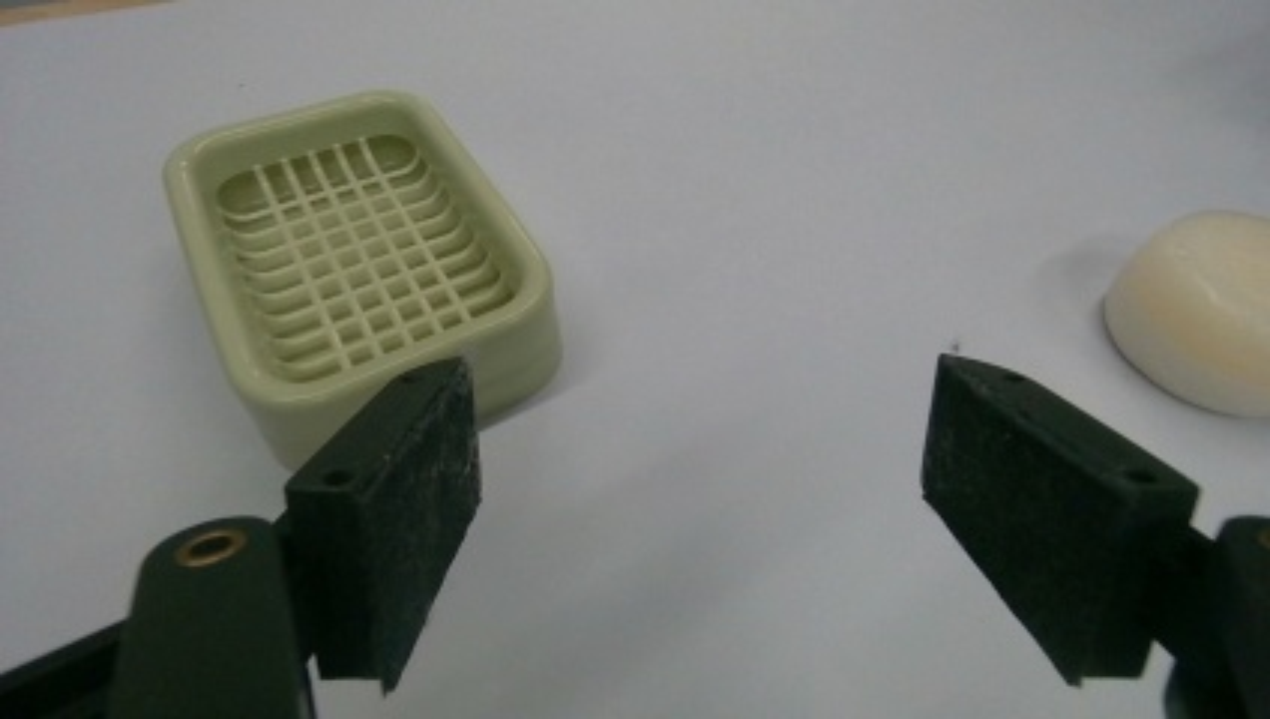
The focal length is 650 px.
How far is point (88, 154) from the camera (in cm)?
24.9
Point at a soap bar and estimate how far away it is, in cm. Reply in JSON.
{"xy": [1208, 307], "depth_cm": 18.9}
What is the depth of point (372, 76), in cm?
29.3
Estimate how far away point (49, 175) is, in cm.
24.0
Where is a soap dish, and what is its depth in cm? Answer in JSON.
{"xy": [360, 277], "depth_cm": 20.0}
